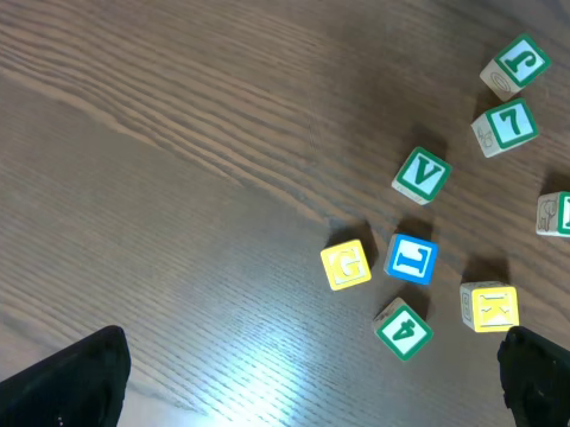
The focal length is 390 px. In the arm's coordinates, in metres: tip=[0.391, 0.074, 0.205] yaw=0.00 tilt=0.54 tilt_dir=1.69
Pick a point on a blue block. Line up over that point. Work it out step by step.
Blue block: pixel (411, 254)
Where the gripper would land: (326, 280)
Error right in the image ~ 0.060 m
Error up in the image ~ 0.019 m
Image right, in the arm's axes = (cos(yaw), sin(yaw)) = (cos(0.00), sin(0.00)) = (1.000, 0.000)
Image up, in the arm's axes = (-sin(yaw), cos(yaw)) = (0.000, 1.000)
Move = error right * image right + error up * image up = 0.060 * (1.000, 0.000) + 0.019 * (0.000, 1.000) = (0.060, 0.019) m
New position = tip + move = (0.391, 0.074) + (0.060, 0.019) = (0.451, 0.093) m
Length of the move = sqrt(0.060**2 + 0.019**2) = 0.063 m
Lined up to begin with (within 0.02 m)? 0.063 >= 0.02, so no
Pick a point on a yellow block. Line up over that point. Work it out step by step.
Yellow block: pixel (343, 256)
Where the gripper would land: (326, 280)
Error right in the image ~ 0.013 m
Error up in the image ~ 0.017 m
Image right, in the arm's axes = (cos(yaw), sin(yaw)) = (cos(0.00), sin(0.00)) = (1.000, 0.000)
Image up, in the arm's axes = (-sin(yaw), cos(yaw)) = (0.000, 1.000)
Move = error right * image right + error up * image up = 0.013 * (1.000, 0.000) + 0.017 * (0.000, 1.000) = (0.013, 0.017) m
New position = tip + move = (0.391, 0.074) + (0.013, 0.017) = (0.404, 0.091) m
Length of the move = sqrt(0.013**2 + 0.017**2) = 0.021 m
Lined up to begin with (within 0.02 m)? 0.021 >= 0.02, so no
